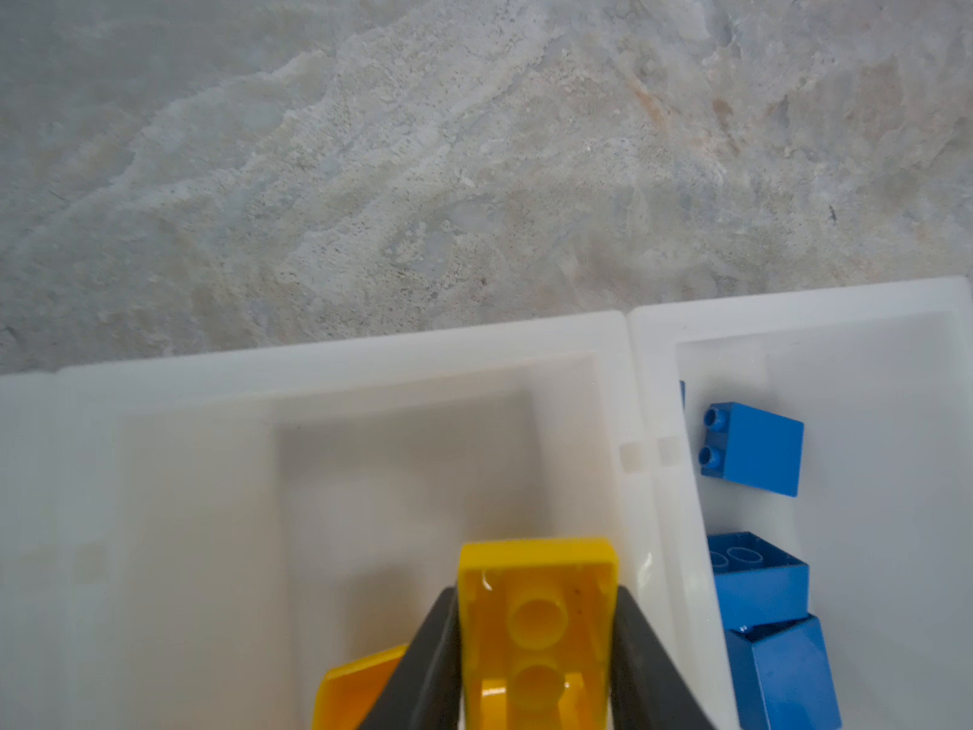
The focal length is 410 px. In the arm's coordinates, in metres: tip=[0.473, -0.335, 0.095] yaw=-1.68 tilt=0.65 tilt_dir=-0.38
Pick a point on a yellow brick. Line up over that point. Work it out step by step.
Yellow brick: pixel (535, 631)
Where the gripper would land: (531, 611)
Gap right in the picture: about -0.003 m
Gap up in the picture: about 0.003 m
Picture right, in the arm's axes = (cos(yaw), sin(yaw)) = (cos(-1.68), sin(-1.68)) = (-0.109, -0.994)
Picture up, in the arm's axes = (-sin(yaw), cos(yaw)) = (0.994, -0.109)
Move = gap right * picture right + gap up * picture up = -0.003 * (-0.109, -0.994) + 0.003 * (0.994, -0.109) = (0.003, 0.003) m
New position = tip + move = (0.473, -0.335) + (0.003, 0.003) = (0.476, -0.332) m
Distance to move = sqrt(0.003^2 + 0.003^2) = 0.004 m
Lined up to begin with (within 0.02 m)? 0.004 < 0.02, so yes
